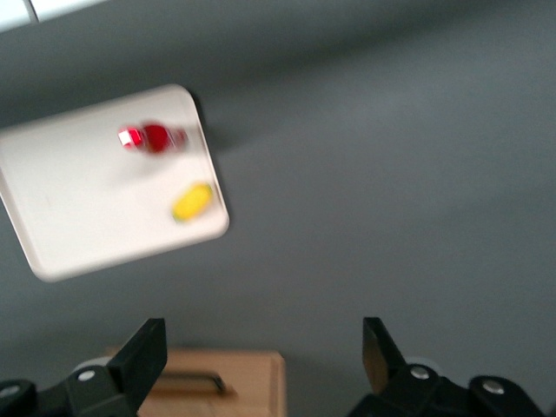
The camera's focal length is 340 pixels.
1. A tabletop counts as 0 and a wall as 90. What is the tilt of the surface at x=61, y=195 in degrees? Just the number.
1
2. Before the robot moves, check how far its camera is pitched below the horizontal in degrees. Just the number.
80
